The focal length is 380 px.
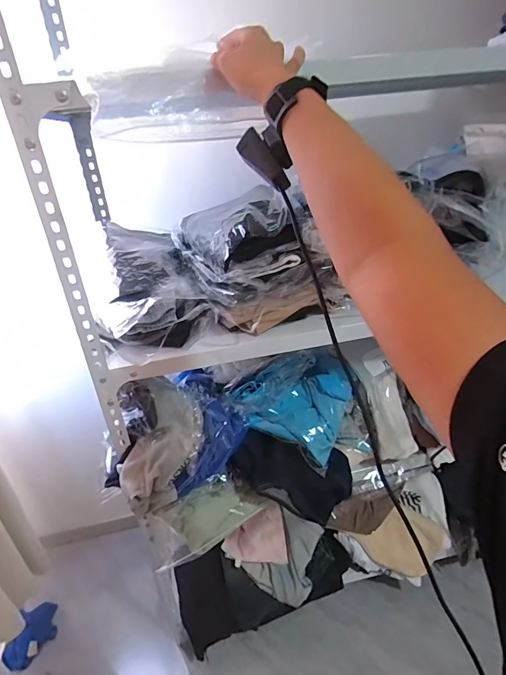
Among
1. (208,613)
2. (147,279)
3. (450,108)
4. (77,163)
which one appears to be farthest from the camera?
(208,613)

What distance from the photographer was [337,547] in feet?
3.849

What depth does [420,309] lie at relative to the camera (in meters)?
0.254

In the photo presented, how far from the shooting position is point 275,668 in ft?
3.591

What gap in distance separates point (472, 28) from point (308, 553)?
4.701ft

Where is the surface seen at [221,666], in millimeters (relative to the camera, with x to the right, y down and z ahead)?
(-92, 946, 1106)

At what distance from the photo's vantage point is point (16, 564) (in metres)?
1.034

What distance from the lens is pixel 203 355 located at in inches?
27.15

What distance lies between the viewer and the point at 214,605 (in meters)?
1.103

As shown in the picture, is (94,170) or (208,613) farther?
(208,613)

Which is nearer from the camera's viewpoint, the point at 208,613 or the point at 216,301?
the point at 216,301

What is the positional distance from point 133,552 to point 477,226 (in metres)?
1.506

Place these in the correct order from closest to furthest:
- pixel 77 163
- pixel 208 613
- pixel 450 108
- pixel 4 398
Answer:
pixel 77 163
pixel 450 108
pixel 208 613
pixel 4 398

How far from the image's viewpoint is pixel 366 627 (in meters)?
1.141

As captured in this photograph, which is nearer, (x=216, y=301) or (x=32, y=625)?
(x=216, y=301)

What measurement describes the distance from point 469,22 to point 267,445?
1.088m

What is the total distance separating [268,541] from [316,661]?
1.115ft

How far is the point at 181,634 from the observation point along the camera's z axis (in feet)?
3.706

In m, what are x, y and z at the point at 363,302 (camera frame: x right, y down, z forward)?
(0.086, -0.027, 0.298)

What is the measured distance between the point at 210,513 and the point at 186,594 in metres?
0.466

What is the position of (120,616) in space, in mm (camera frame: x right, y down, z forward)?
(-432, 909, 1252)

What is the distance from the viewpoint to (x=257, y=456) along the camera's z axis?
2.766 ft

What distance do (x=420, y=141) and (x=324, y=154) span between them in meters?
0.949
